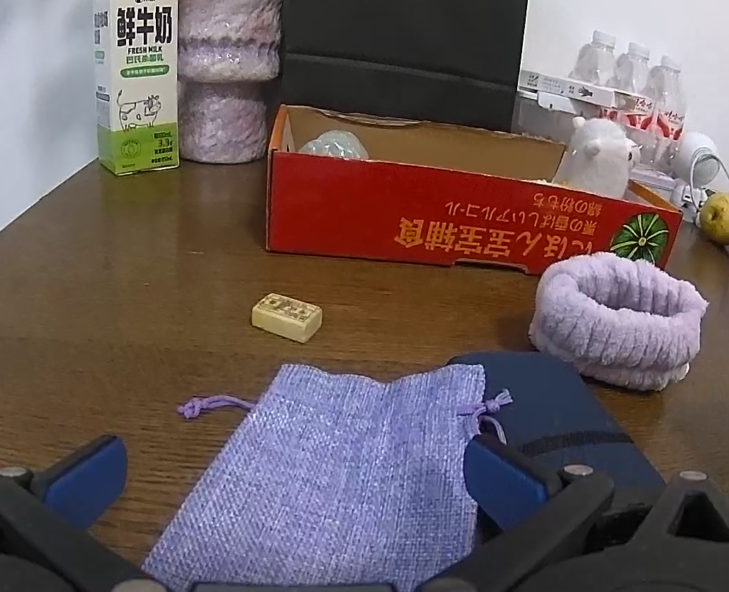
how about the purple drawstring pouch seen at x=341, y=475, is it farther than 0.31 metres from the camera
No

Straight-line distance, the purple headband seen at x=618, y=326 to the purple drawstring pouch seen at x=341, y=475?
Roughly 0.150 metres

Could you estimate how much farther the black paper bag seen at x=412, y=1 is from the camera than the dark blue case seen at x=547, y=411?
Roughly 0.297 metres

Please estimate how far the dark blue case seen at x=547, y=411 lies from the black paper bag seen at x=412, y=1.
Roughly 0.458 metres

Next, the distance between the small yellow tile seen at x=286, y=318 and the white plush seen at x=596, y=156.
Roughly 0.281 metres

Check which of the surface at x=30, y=177 and the surface at x=428, y=496 is farther from the camera.
The surface at x=30, y=177

